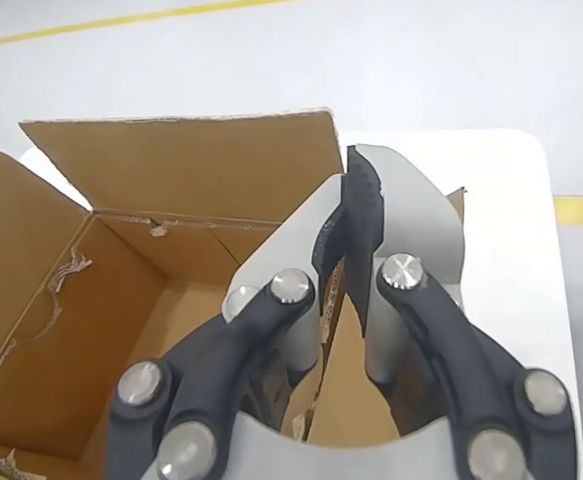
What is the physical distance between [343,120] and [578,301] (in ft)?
3.305

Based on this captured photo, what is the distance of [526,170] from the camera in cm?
50.2

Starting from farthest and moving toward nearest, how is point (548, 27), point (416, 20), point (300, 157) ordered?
1. point (416, 20)
2. point (548, 27)
3. point (300, 157)

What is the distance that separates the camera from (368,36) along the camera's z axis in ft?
5.931

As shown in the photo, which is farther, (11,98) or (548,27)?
(11,98)

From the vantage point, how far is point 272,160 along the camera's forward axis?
31.3 cm

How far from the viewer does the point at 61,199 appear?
45.0 cm

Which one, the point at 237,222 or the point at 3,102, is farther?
the point at 3,102

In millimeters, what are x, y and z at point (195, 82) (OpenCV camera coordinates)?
(-484, -767, 1983)

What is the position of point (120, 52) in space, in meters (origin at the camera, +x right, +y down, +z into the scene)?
(-1.014, -1.091, 2.385)

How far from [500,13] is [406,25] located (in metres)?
0.442

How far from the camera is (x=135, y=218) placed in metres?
0.451

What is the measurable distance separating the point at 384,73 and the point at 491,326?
144.8cm

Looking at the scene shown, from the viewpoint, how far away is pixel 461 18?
1.686 m

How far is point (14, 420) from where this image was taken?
1.391 feet

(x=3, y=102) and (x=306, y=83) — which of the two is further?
(x=3, y=102)

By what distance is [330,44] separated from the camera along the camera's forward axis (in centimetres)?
185.1

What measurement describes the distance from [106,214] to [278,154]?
249 mm

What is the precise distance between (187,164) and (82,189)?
155 mm

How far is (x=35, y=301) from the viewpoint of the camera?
43.2 centimetres

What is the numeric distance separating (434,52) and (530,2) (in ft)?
1.893

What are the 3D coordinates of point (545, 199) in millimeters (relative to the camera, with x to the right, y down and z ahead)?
(314, -47, 473)

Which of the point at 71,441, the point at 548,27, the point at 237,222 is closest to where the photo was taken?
the point at 237,222
